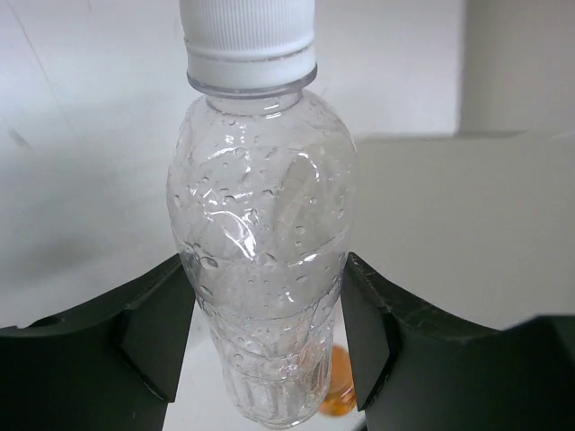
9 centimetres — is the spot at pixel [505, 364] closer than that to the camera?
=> yep
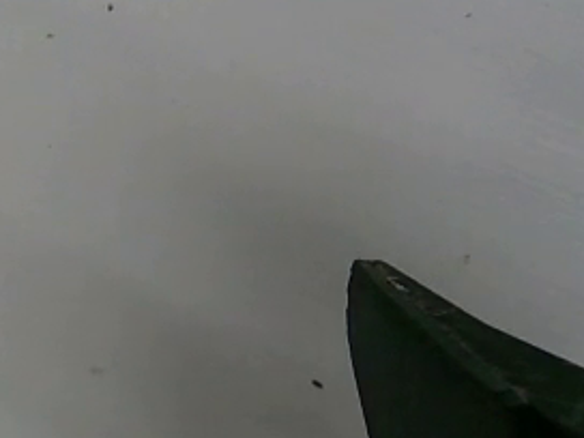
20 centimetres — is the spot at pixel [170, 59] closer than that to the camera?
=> nope
